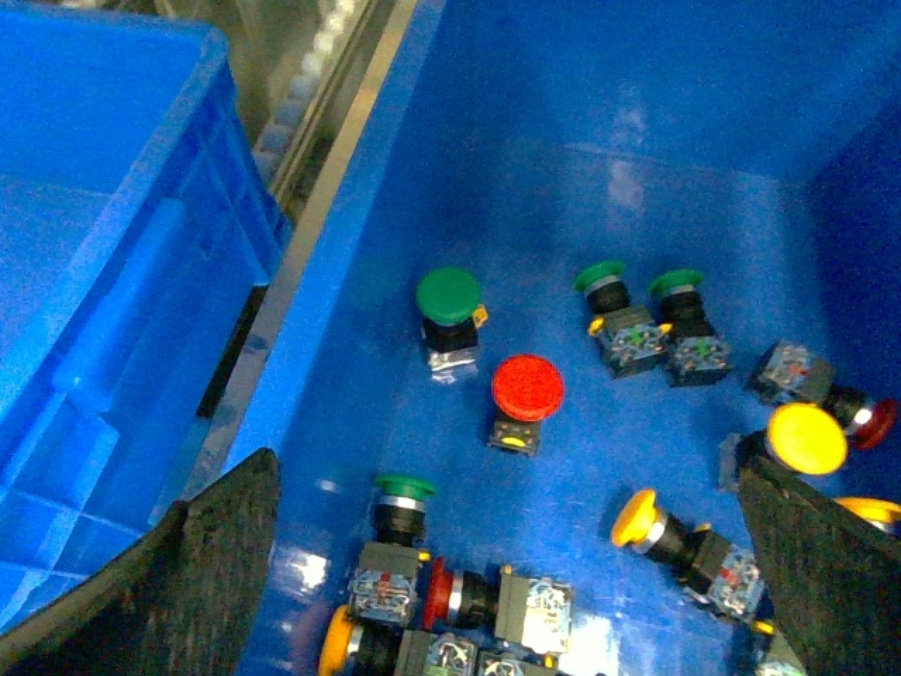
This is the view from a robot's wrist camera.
Robot, is the green buttons at (448, 295) under 400 millimeters from your finger tips? Yes or no?
Answer: Yes.
camera to the red button at (528, 389) distance pls
(Unit: mm)
Answer: The depth is 301 millimeters.
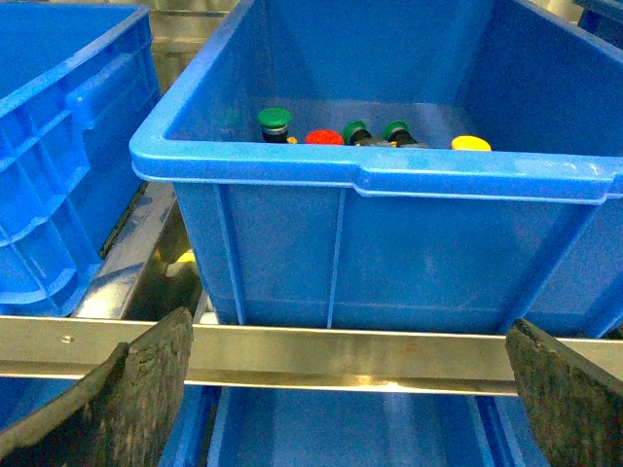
Robot, is the ribbed blue neighbour crate at (58, 146) under 600 millimeters from your finger tips? Yes or no?
Answer: Yes.
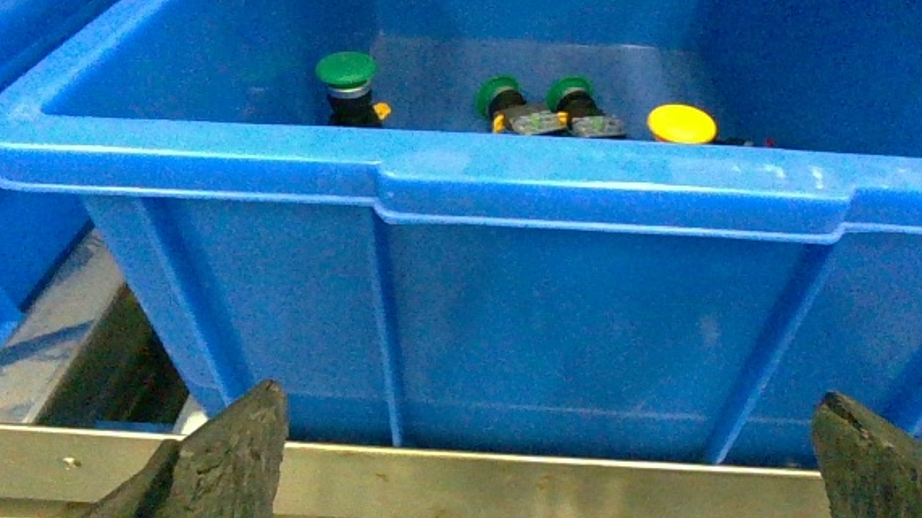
Robot, is the bright crossbar at (533, 489) under 100 millimeters from your finger tips? Yes or no?
Answer: No.
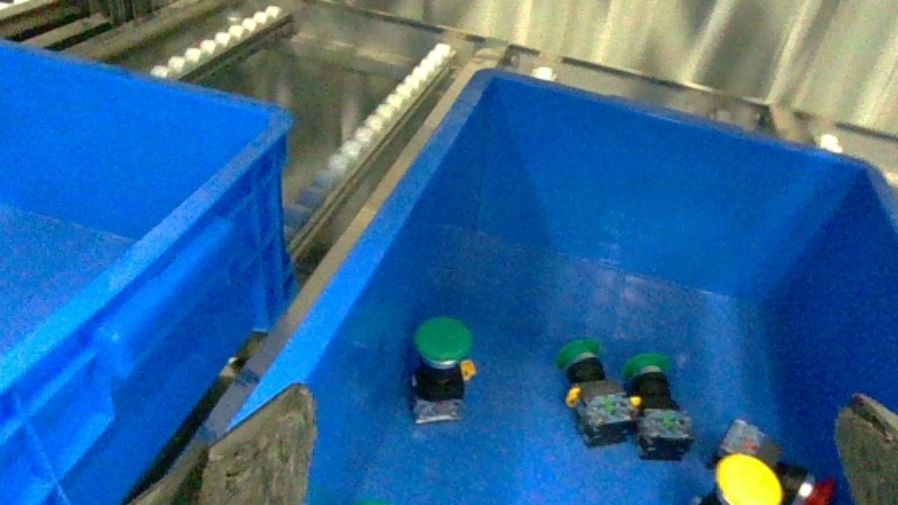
Robot, is the box at (146, 244) under 500 millimeters from your finger tips? Yes or no?
Answer: Yes.
